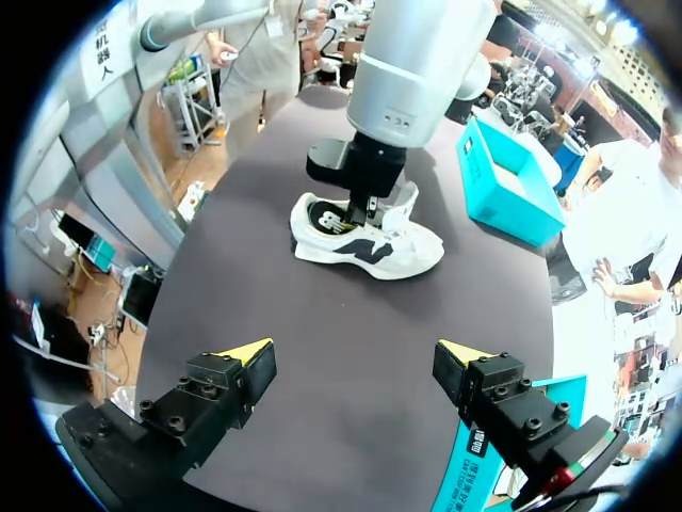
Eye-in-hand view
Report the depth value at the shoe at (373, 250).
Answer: Close to 0.366 metres.
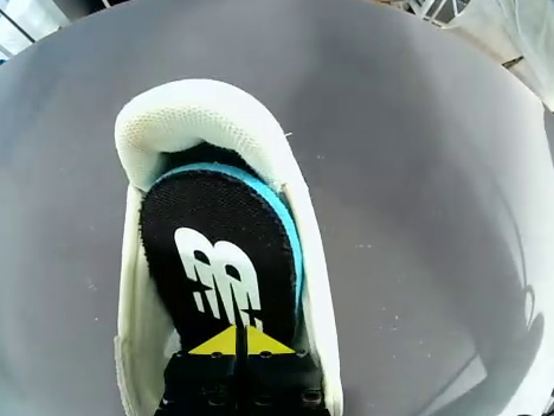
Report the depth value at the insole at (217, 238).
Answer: Close to 0.078 metres.
